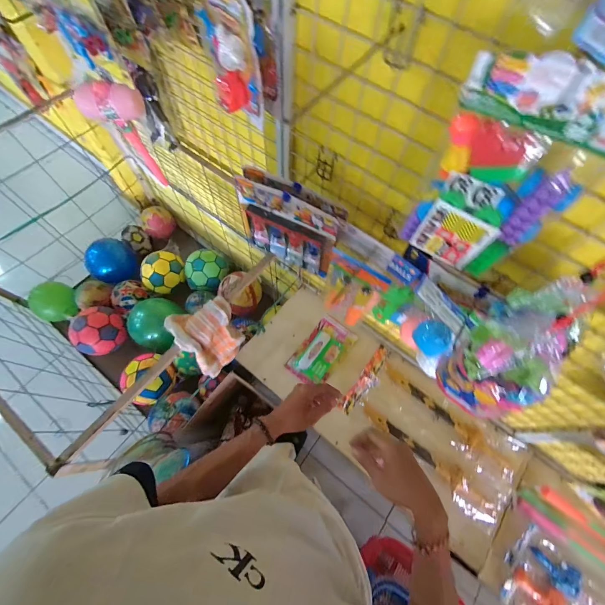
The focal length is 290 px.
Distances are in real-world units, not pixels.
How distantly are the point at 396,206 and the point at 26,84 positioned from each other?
61.18 inches

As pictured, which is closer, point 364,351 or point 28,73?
point 364,351

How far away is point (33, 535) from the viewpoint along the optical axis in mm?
186

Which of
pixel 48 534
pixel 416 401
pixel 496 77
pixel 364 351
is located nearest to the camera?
pixel 48 534

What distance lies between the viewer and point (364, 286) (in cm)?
61.8

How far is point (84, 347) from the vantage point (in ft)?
4.131

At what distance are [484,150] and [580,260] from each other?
25.6 centimetres

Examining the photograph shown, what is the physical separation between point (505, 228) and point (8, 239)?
171.0cm

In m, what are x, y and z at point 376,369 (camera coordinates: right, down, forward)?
(0.259, 0.234, 1.036)

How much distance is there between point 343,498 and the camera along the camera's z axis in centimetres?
122.7

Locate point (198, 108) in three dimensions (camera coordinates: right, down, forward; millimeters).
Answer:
(-278, -520, 788)

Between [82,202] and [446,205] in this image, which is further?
[82,202]

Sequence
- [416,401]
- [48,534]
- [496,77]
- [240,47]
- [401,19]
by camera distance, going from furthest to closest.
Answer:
1. [416,401]
2. [240,47]
3. [401,19]
4. [496,77]
5. [48,534]

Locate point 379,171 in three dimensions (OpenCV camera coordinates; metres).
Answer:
(0.148, -0.252, 0.566)

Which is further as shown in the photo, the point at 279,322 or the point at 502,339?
the point at 279,322

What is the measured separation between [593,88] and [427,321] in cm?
40.0

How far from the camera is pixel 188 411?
1.124 m

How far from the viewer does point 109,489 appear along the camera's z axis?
0.293 meters

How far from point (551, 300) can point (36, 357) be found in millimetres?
1482

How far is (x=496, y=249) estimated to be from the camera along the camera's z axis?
424 millimetres

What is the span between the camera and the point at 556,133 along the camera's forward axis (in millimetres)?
300

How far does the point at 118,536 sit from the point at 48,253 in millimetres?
1612

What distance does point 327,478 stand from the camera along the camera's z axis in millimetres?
1275
